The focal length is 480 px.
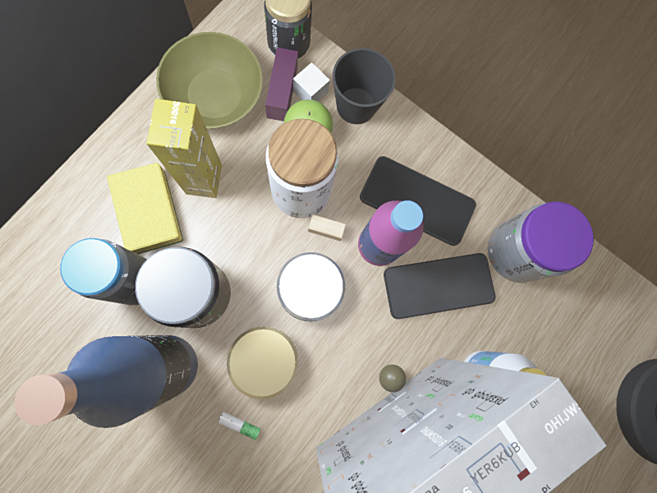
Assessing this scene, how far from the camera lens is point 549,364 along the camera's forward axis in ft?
2.06

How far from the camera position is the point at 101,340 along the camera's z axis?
410 millimetres

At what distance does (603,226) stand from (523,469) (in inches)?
53.80

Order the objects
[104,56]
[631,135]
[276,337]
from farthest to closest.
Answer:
[631,135] → [104,56] → [276,337]

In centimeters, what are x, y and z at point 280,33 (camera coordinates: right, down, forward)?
(-6.1, -27.2, 61.2)

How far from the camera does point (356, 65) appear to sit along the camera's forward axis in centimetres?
62.7

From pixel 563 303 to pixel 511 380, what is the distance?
0.30 metres

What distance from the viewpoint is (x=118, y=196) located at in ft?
1.95

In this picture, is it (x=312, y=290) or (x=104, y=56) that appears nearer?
(x=312, y=290)

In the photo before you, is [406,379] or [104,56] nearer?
[406,379]

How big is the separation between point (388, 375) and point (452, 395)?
13.7 cm

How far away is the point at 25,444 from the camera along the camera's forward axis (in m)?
0.57

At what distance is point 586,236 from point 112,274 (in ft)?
1.68

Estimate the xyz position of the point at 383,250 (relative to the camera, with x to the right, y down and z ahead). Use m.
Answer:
(0.061, 0.004, 0.534)

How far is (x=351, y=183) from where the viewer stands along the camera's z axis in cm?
65.1

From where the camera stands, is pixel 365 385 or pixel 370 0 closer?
pixel 365 385

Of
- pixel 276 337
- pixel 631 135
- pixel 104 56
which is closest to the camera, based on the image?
pixel 276 337

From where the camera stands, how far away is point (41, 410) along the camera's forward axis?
0.973ft

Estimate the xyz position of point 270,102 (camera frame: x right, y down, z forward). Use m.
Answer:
(-0.075, -0.187, 0.622)

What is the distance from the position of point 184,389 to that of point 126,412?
0.565ft

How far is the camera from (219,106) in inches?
25.73

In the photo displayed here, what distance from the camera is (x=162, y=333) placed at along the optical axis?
600 millimetres

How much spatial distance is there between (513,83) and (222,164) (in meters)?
1.23
